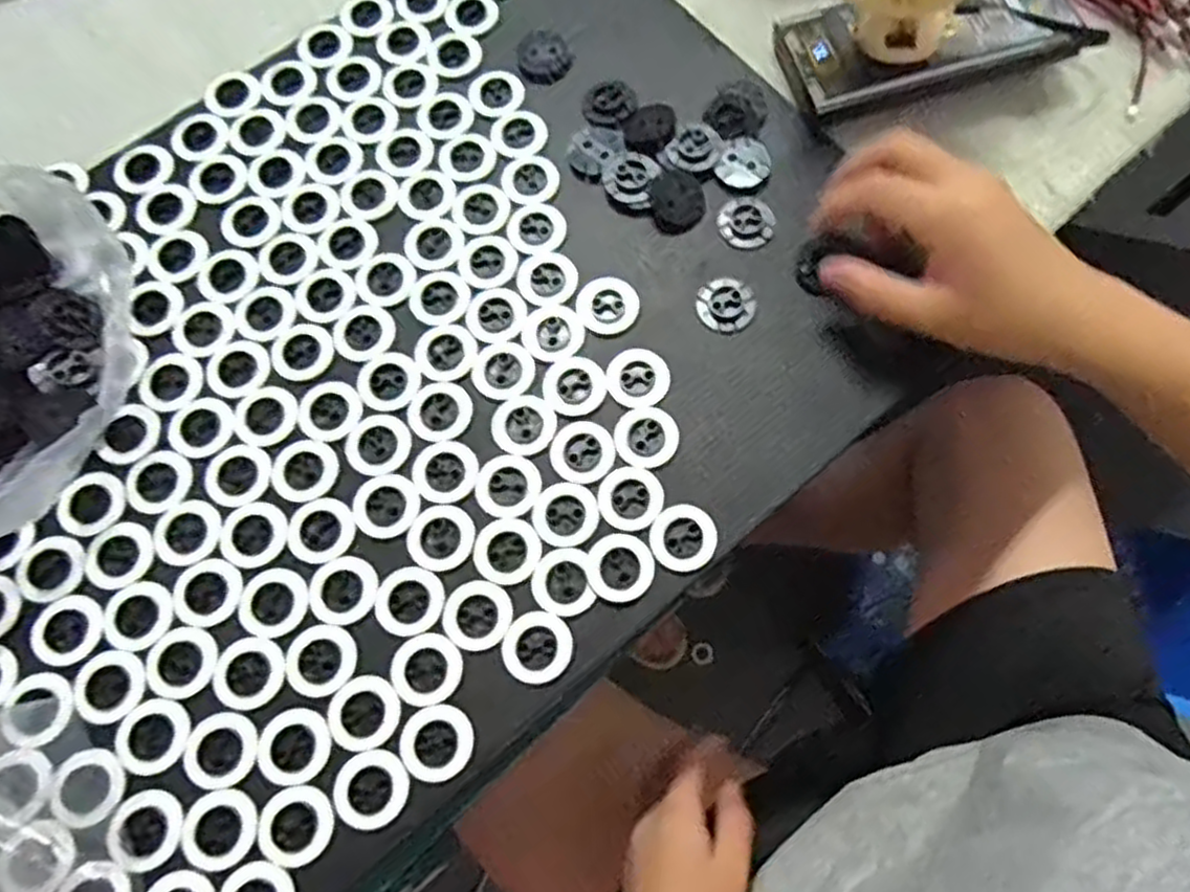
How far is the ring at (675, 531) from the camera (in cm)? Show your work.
Endpoints: (648, 538), (718, 538)
Actual size ~ 3.0 cm
Size in pixels = 718 - 648 = 70 px
Focal length ~ 780 px
Depth = focal length * actual size / size in pixels = 780 * 3.0 / 70 = 33.4 cm
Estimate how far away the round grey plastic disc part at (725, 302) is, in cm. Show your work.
Endpoints: (694, 305), (757, 305)
Actual size ~ 3.0 cm
Size in pixels = 757 - 694 = 63 px
Depth = focal length * actual size / size in pixels = 780 * 3.0 / 63 = 37.1 cm
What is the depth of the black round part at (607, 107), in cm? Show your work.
Endpoints: (582, 105), (639, 105)
Actual size ~ 3.0 cm
Size in pixels = 639 - 582 = 57 px
Depth = focal length * actual size / size in pixels = 780 * 3.0 / 57 = 41.1 cm
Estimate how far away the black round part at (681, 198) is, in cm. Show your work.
Endpoints: (677, 170), (677, 235)
Actual size ~ 3.2 cm
Size in pixels = 235 - 170 = 65 px
Depth = focal length * actual size / size in pixels = 780 * 3.2 / 65 = 38.4 cm
